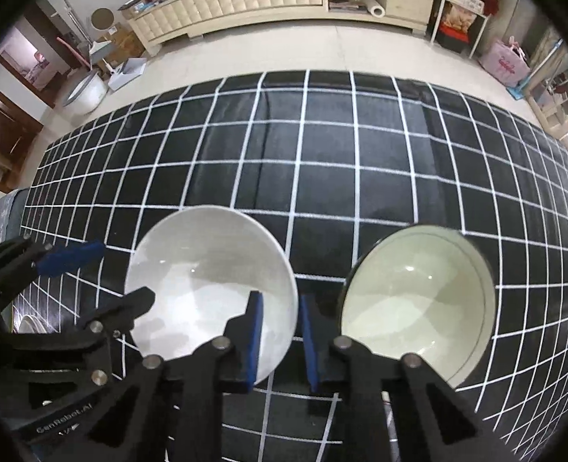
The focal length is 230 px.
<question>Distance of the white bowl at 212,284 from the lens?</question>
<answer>16.7 centimetres</answer>
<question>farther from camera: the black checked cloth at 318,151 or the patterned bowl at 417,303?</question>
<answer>The black checked cloth</answer>
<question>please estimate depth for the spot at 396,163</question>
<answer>18.0 centimetres</answer>
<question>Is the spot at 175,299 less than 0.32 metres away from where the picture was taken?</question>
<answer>Yes</answer>
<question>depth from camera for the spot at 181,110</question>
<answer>23.1 centimetres</answer>
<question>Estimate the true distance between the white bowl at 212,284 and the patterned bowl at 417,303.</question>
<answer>15.4 centimetres</answer>
